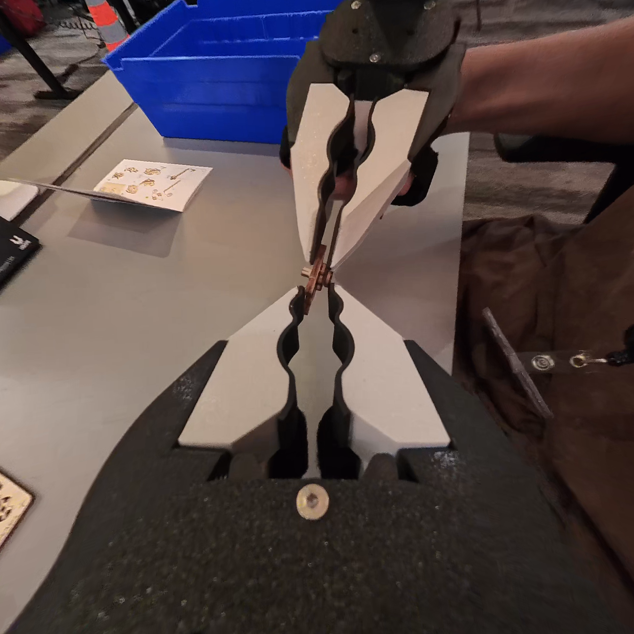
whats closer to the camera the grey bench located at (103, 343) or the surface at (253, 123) grey bench located at (103, 343)
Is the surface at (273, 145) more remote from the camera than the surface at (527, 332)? yes
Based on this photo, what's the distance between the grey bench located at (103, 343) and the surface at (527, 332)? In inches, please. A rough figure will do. 16
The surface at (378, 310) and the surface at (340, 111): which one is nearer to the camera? surface at (340, 111)
